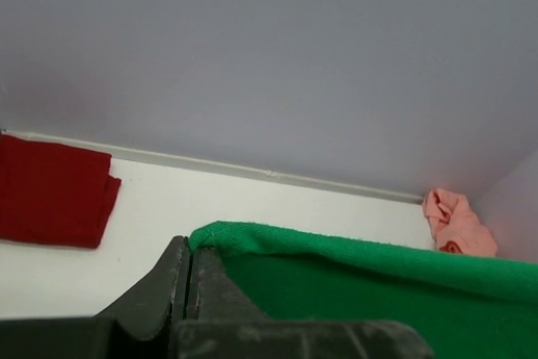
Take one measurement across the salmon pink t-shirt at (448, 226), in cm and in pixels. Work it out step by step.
Real span ≈ 11.0 cm
Opposite edges: (431, 232), (478, 217)
Apparent span = √((478 - 431)² + (232 - 217)²) = 49 px
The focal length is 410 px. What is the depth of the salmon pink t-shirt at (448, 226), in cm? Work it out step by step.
Depth = focal length × real span / apparent span = 410 × 11.0 / 49 = 92.0 cm
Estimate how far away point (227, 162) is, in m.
0.94
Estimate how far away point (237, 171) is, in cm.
93.4
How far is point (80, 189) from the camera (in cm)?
76.8
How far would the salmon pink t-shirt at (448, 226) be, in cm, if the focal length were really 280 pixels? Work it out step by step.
Depth = focal length × real span / apparent span = 280 × 11.0 / 49 = 62.9 cm
